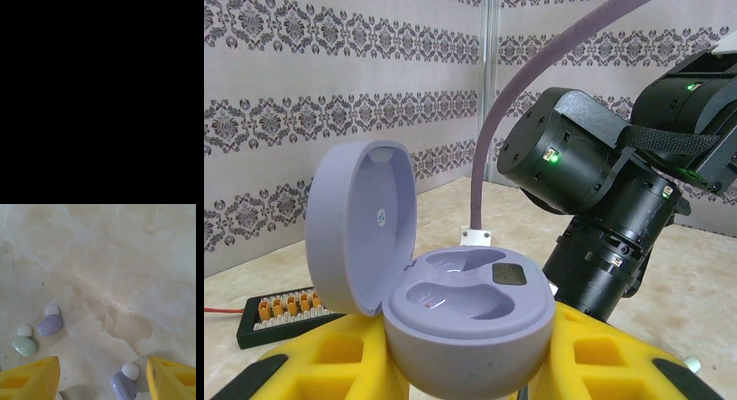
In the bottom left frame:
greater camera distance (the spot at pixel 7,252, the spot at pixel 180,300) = spot at pixel 7,252
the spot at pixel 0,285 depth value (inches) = 7
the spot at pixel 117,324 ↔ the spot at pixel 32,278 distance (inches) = 4
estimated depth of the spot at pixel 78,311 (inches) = 5
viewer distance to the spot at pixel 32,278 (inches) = 6
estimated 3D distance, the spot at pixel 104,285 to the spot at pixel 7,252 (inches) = 4
